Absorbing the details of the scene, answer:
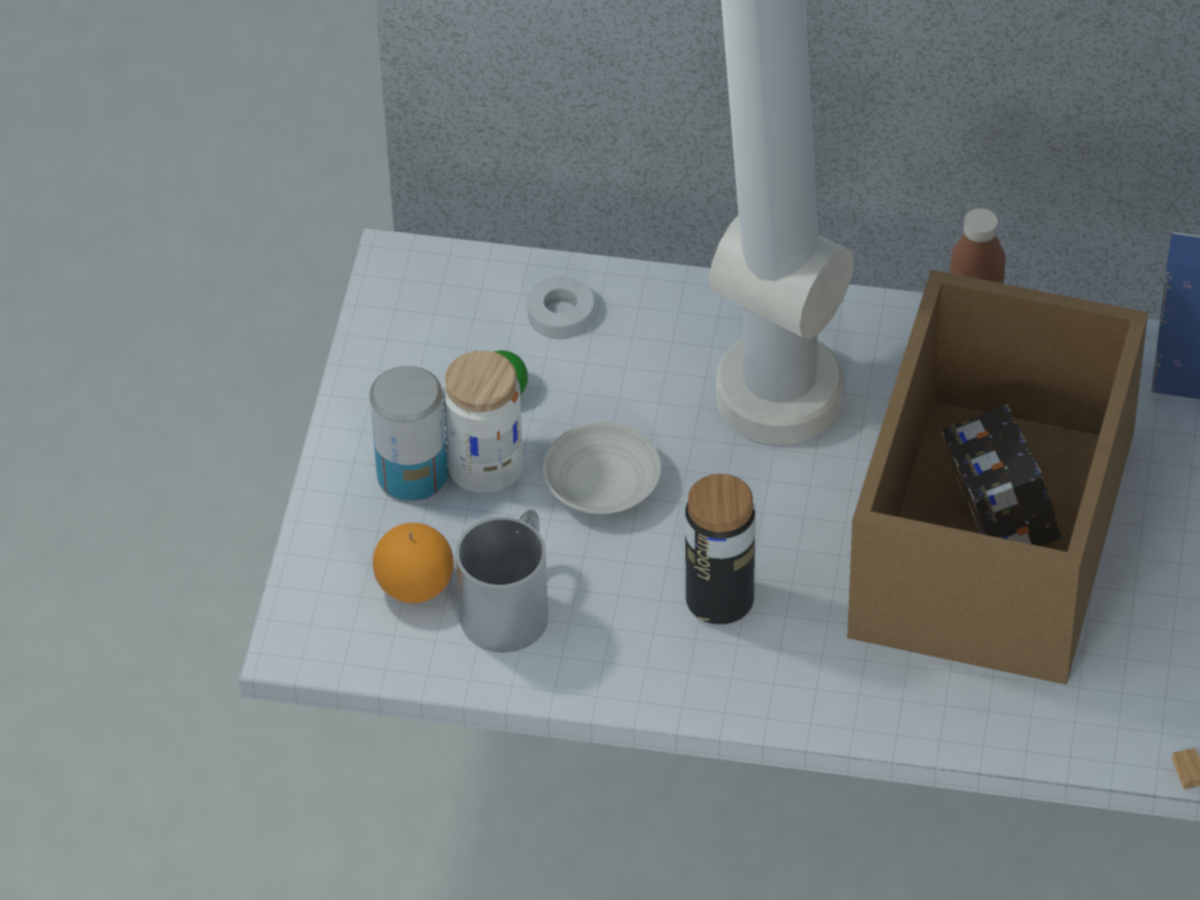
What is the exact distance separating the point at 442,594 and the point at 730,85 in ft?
1.828

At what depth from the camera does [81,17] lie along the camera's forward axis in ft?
17.585

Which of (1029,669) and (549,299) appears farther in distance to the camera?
(549,299)

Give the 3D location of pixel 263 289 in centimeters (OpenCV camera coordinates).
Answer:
(-38.8, -18.5, 507.3)

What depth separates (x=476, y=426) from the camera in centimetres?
396.8

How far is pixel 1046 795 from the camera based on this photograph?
3.847 metres

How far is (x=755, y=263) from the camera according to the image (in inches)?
154.51

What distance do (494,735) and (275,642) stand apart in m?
0.753

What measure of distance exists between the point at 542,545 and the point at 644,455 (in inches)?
8.11

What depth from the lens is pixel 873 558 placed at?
3.837 m

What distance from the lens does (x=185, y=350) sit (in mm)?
5016

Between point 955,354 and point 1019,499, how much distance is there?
20.0 cm

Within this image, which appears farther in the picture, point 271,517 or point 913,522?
point 271,517

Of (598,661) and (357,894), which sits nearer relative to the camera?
(598,661)

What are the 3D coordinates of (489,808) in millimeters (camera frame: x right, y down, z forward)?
(-116, 375, 4605)

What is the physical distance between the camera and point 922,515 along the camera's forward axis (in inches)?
158.25

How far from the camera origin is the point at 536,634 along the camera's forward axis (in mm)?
3933
